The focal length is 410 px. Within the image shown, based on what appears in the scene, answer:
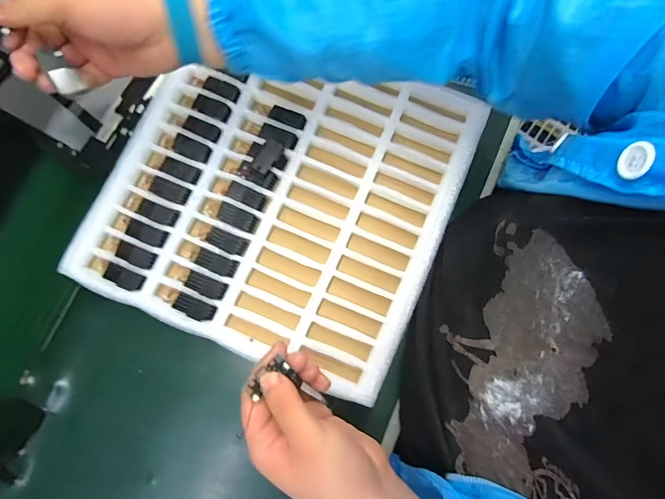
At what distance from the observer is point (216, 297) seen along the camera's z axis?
0.412 m

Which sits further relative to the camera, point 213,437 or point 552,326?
point 213,437

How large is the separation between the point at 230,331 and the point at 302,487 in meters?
0.171

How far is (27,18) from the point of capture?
28.4 cm

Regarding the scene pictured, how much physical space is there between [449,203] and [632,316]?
0.231 metres

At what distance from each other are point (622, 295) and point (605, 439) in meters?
0.074

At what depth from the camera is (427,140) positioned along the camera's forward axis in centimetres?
45.1

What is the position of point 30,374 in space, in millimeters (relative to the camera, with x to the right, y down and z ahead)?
(-331, 136, 446)

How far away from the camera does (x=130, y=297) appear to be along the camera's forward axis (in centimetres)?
40.9

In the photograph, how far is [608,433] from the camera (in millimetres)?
204

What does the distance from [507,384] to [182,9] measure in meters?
0.357

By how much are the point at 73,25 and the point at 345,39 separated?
0.196 metres

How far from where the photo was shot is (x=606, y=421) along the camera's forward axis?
0.208 meters

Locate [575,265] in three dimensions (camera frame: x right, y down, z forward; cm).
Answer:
(15.2, 1.0, 25.9)

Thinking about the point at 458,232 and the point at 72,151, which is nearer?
the point at 458,232

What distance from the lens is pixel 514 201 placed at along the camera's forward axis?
37.4 centimetres

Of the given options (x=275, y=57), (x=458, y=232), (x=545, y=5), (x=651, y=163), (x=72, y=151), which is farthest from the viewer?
(x=72, y=151)

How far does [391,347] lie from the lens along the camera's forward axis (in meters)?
0.405

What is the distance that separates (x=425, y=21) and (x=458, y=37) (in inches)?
1.08

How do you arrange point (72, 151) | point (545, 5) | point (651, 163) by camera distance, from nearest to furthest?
point (651, 163) < point (545, 5) < point (72, 151)

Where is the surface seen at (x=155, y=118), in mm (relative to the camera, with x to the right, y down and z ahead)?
(-192, -142, 444)

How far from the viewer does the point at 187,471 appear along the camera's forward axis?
44.0 centimetres

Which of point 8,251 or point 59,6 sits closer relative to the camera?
point 59,6
